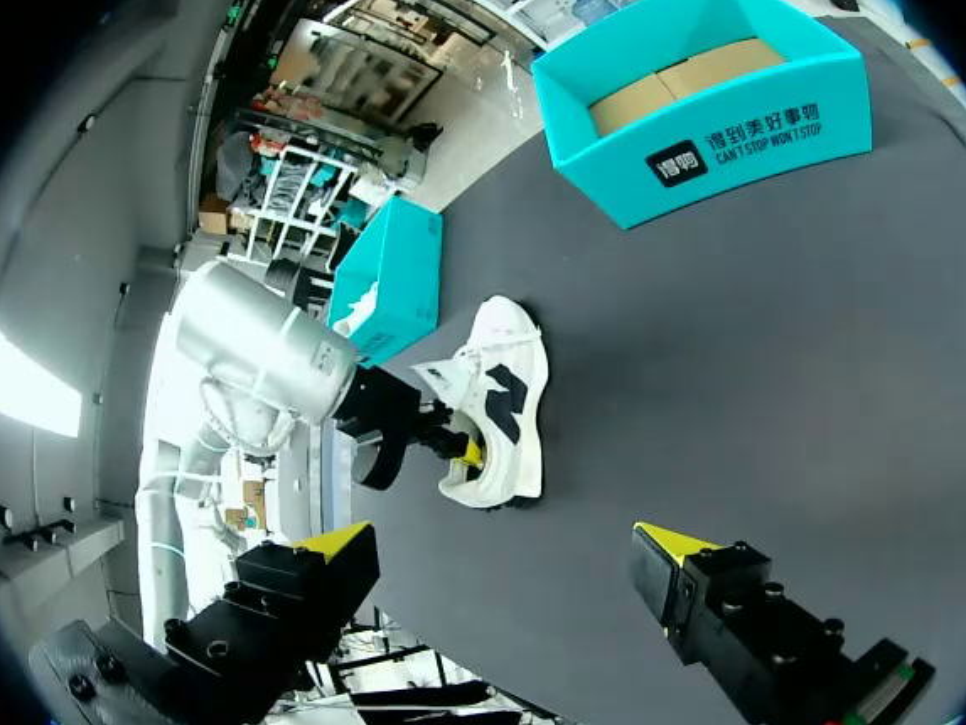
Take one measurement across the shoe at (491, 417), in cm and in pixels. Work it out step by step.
Real size ≈ 24.6 cm
Opposite edges: (472, 325), (509, 502)
Apparent size = √((509 − 472)² + (502 − 325)²) = 181 px
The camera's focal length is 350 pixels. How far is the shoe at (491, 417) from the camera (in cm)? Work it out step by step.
Distance from the camera = focal length × real size ÷ apparent size = 350 × 24.6 ÷ 181 = 47.6 cm
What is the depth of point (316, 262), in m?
4.332
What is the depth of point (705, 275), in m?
0.315
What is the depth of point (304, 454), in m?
1.535
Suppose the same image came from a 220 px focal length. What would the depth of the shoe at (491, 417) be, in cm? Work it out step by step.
Distance from the camera = focal length × real size ÷ apparent size = 220 × 24.6 ÷ 181 = 29.9 cm
